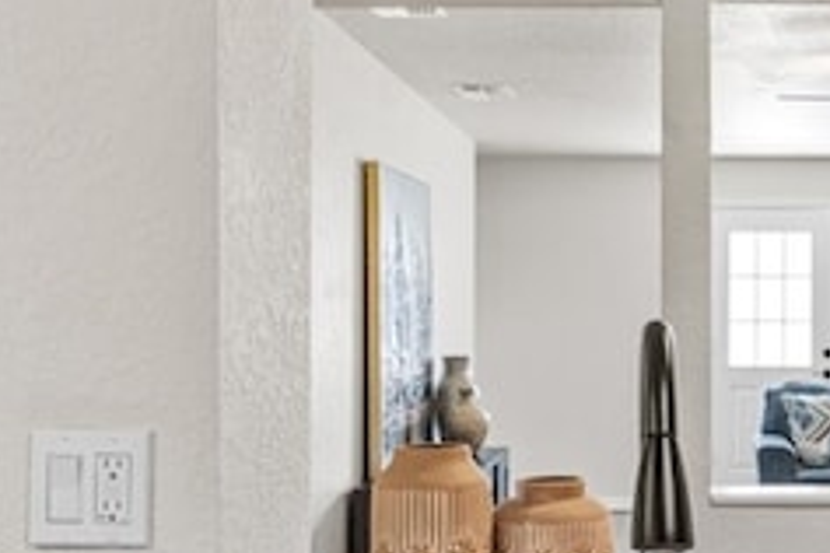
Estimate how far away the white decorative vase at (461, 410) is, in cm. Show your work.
Endpoints: (446, 355), (476, 452)
Real span ~ 38.9 cm
Apparent span = sqrt((476 - 446)**2 + (452 - 355)**2) = 102 px
Focal length ~ 1330 px
Depth = focal length * real span / apparent span = 1330 * 38.9 / 102 = 507.2 cm
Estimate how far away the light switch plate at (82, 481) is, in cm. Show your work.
Endpoints: (28, 488), (152, 488)
Real span ~ 12.0 cm
Apparent span = 152 - 28 = 124 px
Depth = focal length * real span / apparent span = 1330 * 12.0 / 124 = 128.7 cm
